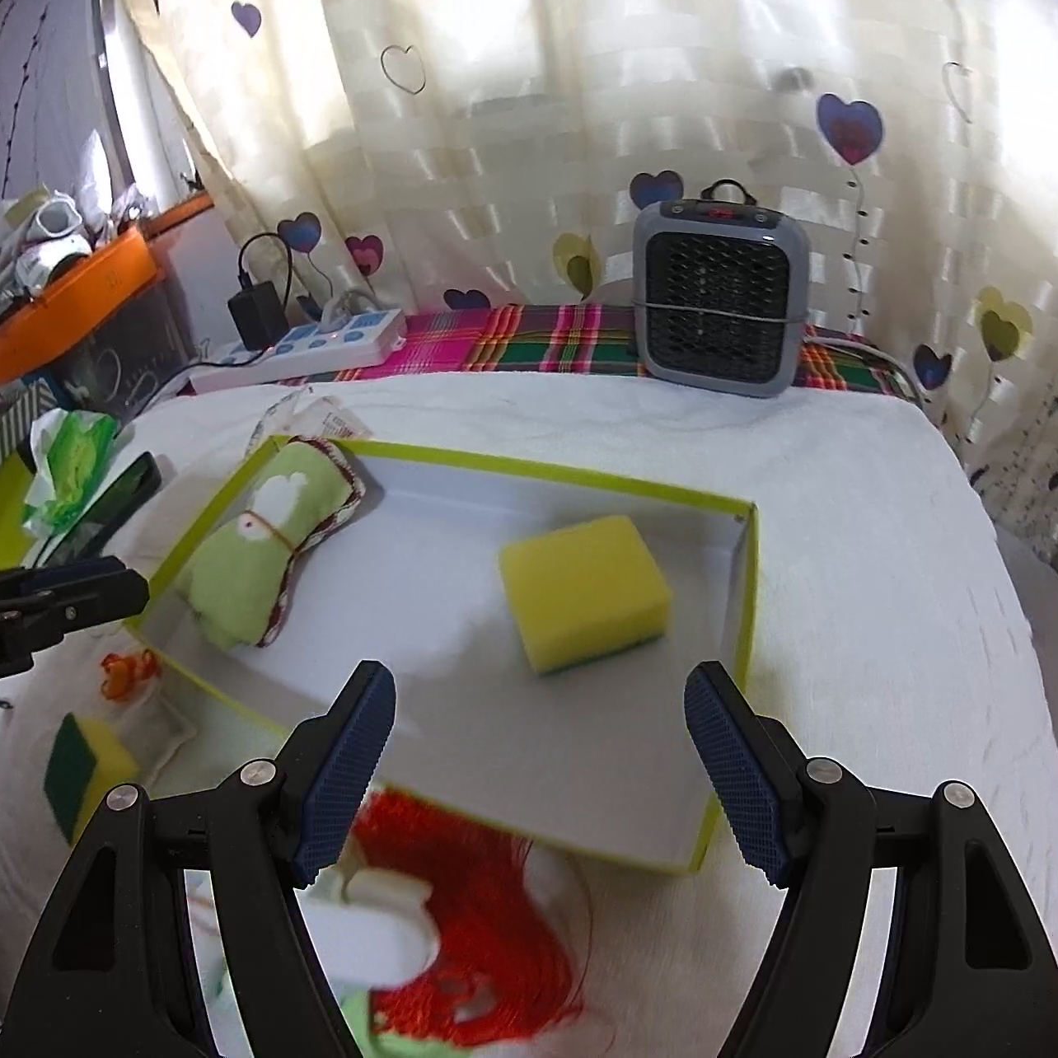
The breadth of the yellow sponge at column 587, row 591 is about 2.3 in.
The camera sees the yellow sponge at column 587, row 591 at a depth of 7.3 in.
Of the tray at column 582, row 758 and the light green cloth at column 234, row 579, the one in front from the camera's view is the tray.
